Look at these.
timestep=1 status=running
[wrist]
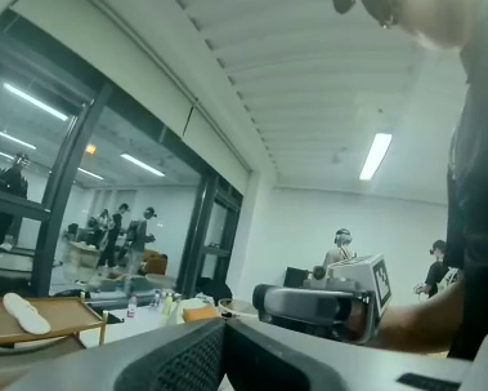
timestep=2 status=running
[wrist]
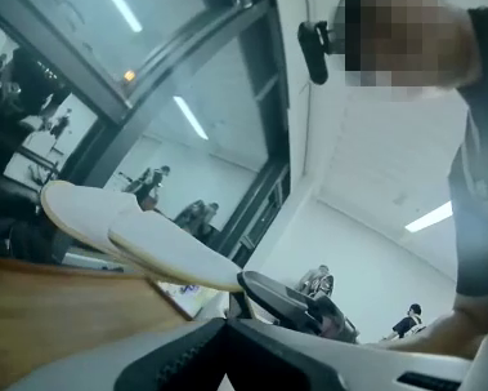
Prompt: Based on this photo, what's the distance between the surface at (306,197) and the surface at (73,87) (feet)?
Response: 10.5

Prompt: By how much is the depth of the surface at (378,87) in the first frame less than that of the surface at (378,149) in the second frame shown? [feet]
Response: 1.9

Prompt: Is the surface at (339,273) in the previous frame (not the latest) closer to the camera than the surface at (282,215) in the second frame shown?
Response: Yes

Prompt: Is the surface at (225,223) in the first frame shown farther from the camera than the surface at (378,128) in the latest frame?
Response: Yes

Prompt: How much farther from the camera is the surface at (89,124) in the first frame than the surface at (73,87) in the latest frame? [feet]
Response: 2.0

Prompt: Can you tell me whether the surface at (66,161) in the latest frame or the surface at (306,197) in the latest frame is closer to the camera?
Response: surface at (66,161) in the latest frame

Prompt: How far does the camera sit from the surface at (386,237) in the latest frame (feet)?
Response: 10.9

